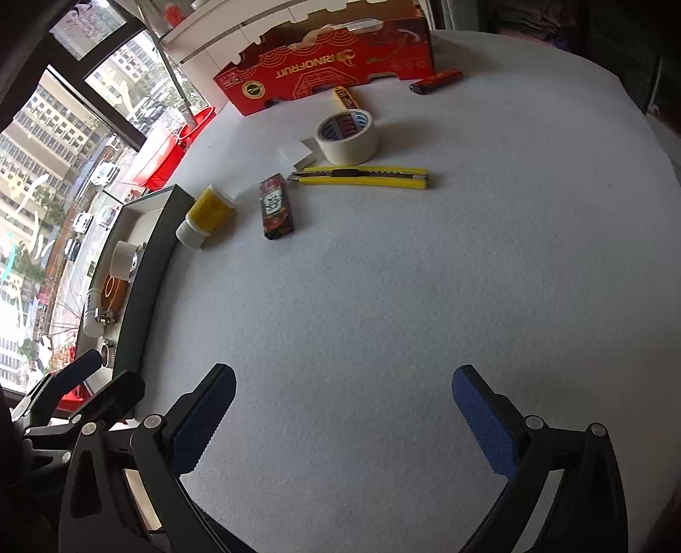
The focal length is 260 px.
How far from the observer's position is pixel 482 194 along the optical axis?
166 millimetres

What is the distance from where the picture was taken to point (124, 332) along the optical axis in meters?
0.205

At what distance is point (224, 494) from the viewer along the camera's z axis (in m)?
0.152

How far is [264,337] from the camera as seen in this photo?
185 mm

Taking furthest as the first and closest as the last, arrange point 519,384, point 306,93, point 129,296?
point 306,93
point 129,296
point 519,384

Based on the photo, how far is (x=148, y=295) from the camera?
0.767 ft

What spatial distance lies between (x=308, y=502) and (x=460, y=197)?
243mm

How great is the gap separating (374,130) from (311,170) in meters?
0.067

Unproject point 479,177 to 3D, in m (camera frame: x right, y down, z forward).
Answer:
(0.105, -0.088, 0.170)

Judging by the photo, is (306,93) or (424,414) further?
(306,93)

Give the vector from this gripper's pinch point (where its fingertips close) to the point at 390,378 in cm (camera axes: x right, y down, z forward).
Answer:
(2.7, 1.6, 2.0)

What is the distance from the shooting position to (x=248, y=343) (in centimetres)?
18.8

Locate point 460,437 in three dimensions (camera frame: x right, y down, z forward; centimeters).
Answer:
(6.8, 8.5, 12.4)

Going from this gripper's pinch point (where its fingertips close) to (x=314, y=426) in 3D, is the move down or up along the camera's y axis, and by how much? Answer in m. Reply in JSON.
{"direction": "down", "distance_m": 0.051}

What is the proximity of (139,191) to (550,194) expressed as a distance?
190.5 cm

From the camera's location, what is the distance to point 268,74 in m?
0.246

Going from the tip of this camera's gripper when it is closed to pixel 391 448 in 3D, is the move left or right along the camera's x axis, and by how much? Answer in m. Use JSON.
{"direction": "right", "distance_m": 0.028}

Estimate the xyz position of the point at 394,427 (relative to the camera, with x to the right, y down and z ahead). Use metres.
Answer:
(0.030, 0.081, 0.139)

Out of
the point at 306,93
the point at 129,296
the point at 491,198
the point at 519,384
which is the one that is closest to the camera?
the point at 519,384

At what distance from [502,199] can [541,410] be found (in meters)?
0.146

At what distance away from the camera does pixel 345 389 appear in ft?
0.510

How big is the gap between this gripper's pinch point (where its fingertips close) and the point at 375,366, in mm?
32

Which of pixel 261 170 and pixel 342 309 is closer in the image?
pixel 342 309

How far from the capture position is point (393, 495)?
0.404ft

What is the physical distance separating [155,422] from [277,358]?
0.381 feet

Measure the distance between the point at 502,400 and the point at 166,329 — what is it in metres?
0.285
